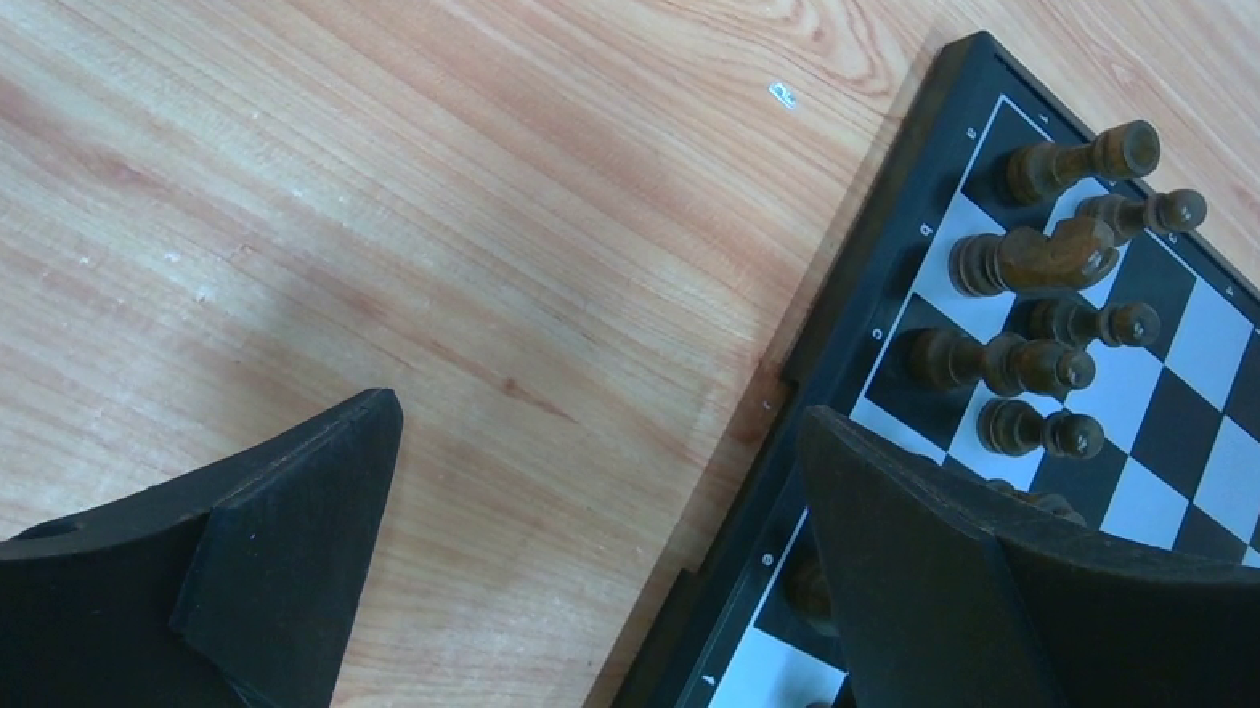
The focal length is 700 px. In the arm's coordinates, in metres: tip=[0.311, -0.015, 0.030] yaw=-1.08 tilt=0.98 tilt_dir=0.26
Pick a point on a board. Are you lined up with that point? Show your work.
Board: at (1170, 487)
Spot straight below the gripper: (570, 410)
Offset right in the picture: about 0.190 m
Offset up in the picture: about -0.022 m
Picture right, in the arm's axes = (cos(yaw), sin(yaw)) = (cos(-1.08), sin(-1.08)) = (0.471, -0.882)
Picture up, in the arm's axes = (-sin(yaw), cos(yaw)) = (0.882, 0.471)
Move = offset right * picture right + offset up * picture up = 0.190 * (0.471, -0.882) + (-0.022) * (0.882, 0.471) = (0.070, -0.178) m
Target = tip + move = (0.311, -0.015) + (0.070, -0.178) = (0.381, -0.193) m
Length of the move = sqrt(0.070^2 + (-0.178)^2) = 0.191 m
Lined up (within 0.02 m)? 0.191 >= 0.02, so no
